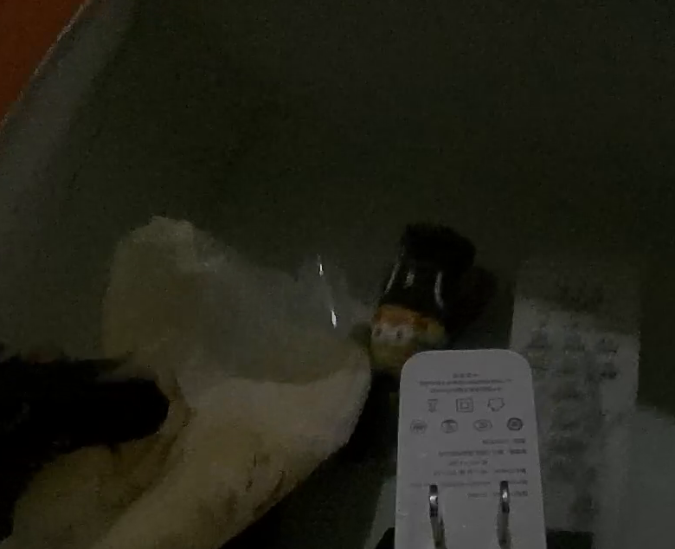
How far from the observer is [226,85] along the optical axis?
0.988ft

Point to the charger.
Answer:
[467, 468]

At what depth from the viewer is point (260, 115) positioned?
318 mm

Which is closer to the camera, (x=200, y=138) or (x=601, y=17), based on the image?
(x=601, y=17)

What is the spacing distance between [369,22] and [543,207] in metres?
0.100

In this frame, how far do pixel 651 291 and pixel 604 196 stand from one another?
41 mm

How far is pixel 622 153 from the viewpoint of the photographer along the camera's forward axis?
208mm

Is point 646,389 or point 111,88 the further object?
point 111,88

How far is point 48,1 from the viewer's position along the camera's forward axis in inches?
24.48

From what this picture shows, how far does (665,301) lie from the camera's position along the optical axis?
0.214m

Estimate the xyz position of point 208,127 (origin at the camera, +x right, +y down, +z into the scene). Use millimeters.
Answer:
(-64, -72, 308)

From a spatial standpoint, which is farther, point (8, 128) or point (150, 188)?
point (150, 188)

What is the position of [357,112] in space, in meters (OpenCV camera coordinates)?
(0.006, -0.070, 0.272)

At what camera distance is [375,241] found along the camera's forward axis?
0.902ft

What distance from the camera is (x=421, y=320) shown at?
8.42 inches

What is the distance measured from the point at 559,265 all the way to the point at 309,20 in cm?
13.3

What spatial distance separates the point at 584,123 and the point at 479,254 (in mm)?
69

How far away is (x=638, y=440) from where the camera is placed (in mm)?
200
